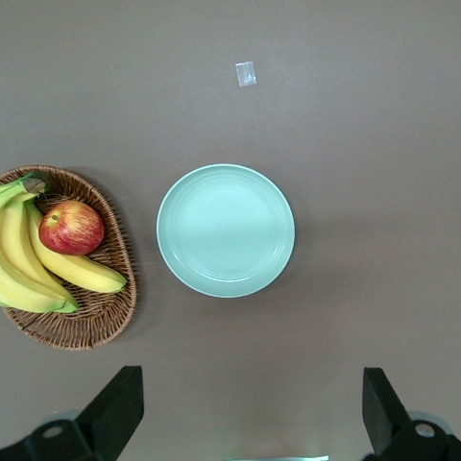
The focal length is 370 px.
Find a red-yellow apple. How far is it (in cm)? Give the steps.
Location: (70, 230)
Opposite edges: (60, 253), (85, 204)
Apparent size = √((85 − 60)² + (253 − 204)²) = 55 px
Physical size ≈ 7.2 cm
Distance from the camera = focal length × physical size ÷ apparent size = 370 × 7.2 ÷ 55 = 48.4 cm
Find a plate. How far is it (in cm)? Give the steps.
Location: (224, 216)
Opposite edges: (157, 230), (294, 230)
Apparent size = 294 − 157 = 137 px
Physical size ≈ 19.8 cm
Distance from the camera = focal length × physical size ÷ apparent size = 370 × 19.8 ÷ 137 = 53.5 cm
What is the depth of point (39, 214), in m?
0.518
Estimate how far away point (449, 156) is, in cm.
53.7
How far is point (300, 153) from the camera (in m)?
0.535
